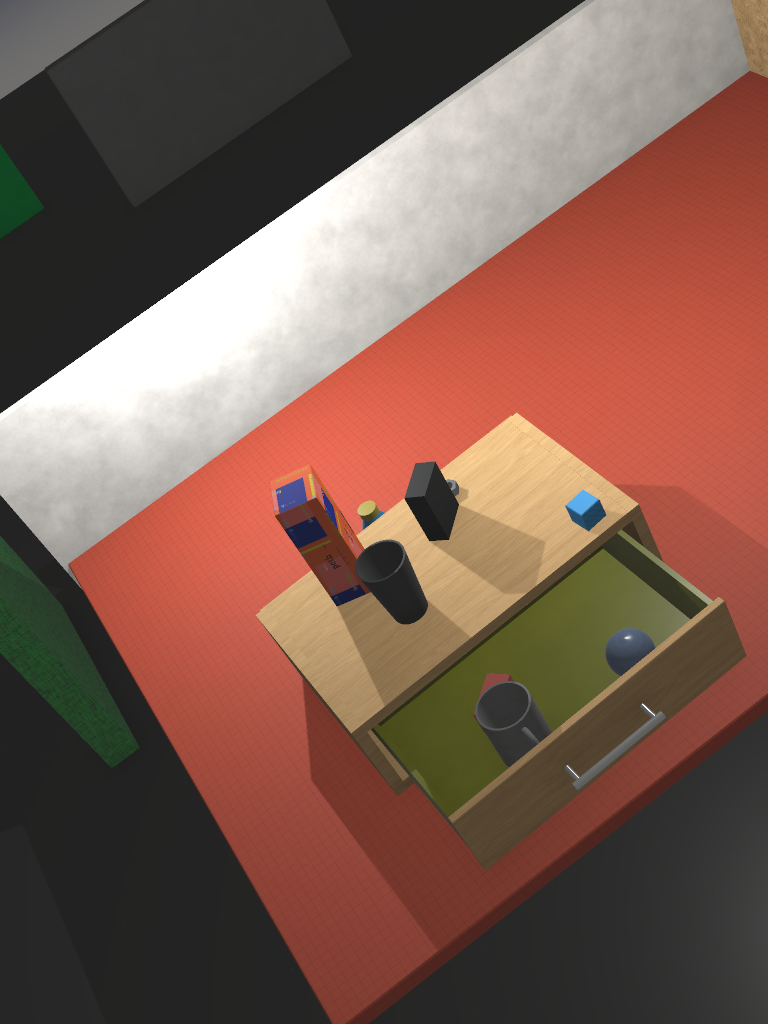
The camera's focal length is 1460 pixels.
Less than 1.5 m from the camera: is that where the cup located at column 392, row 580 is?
no
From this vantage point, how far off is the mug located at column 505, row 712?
That's 1.96 m.
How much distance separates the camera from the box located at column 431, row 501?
The camera is 2.03 m from the box located at column 431, row 501.
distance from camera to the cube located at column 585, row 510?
1.96 m, roughly.
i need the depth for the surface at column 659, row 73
Roughly 2.74 m.
